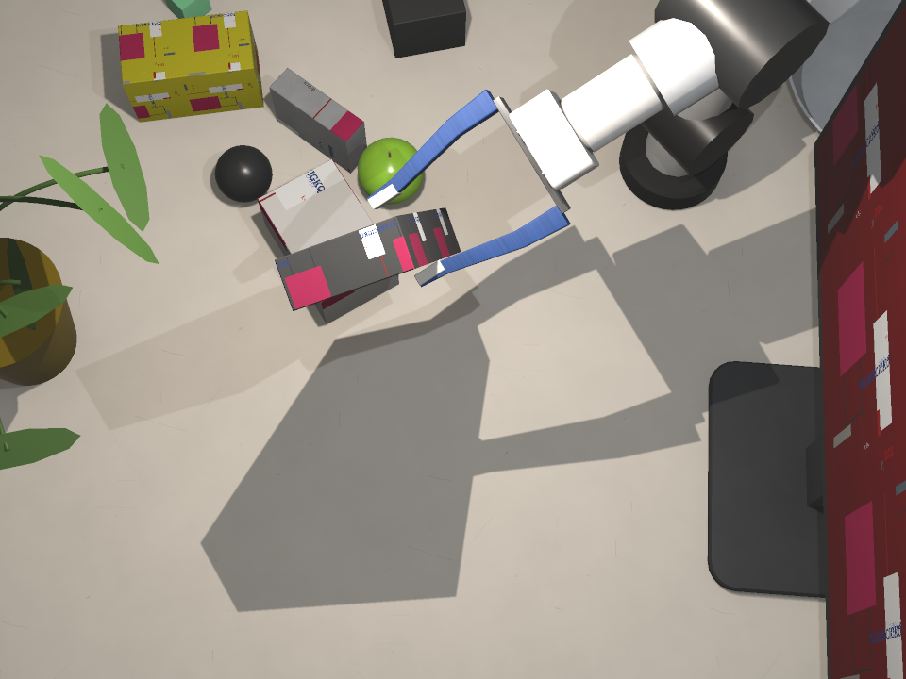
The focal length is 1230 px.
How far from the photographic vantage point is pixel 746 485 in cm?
115.4

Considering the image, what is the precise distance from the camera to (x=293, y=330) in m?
1.21

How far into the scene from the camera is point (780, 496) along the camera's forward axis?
1151mm

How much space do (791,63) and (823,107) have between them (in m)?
0.47

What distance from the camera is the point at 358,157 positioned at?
1252 mm

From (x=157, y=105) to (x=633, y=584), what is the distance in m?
0.67

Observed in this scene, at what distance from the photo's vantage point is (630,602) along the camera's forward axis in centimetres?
112.7

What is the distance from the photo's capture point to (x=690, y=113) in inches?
44.12

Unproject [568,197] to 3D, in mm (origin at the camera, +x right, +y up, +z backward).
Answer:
(118, 145, -1258)

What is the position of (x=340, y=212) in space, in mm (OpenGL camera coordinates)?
(-108, 121, -1180)

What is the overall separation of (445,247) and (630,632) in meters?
0.41

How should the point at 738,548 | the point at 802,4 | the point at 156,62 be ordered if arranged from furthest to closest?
the point at 156,62 → the point at 738,548 → the point at 802,4

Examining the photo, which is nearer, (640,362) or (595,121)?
(595,121)

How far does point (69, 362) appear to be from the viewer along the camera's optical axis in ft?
3.92

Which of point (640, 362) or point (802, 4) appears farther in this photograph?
point (640, 362)

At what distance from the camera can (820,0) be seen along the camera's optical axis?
1.29 m

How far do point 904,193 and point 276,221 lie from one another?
0.57m
